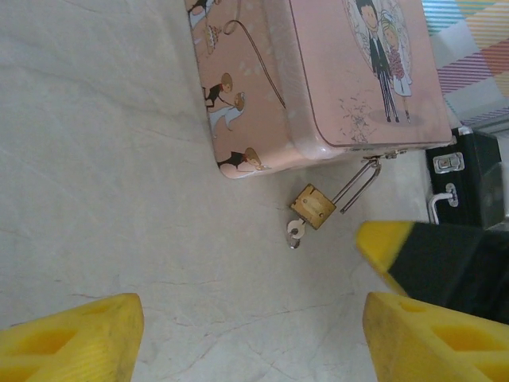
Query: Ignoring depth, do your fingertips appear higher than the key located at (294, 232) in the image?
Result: No.
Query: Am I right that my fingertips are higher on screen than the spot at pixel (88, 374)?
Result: Yes.
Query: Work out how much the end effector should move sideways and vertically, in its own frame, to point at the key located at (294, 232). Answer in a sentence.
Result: It's 3.7 centimeters right and 7.3 centimeters down in the gripper's frame.
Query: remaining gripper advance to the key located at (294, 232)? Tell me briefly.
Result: Looks like 15.3 centimeters.
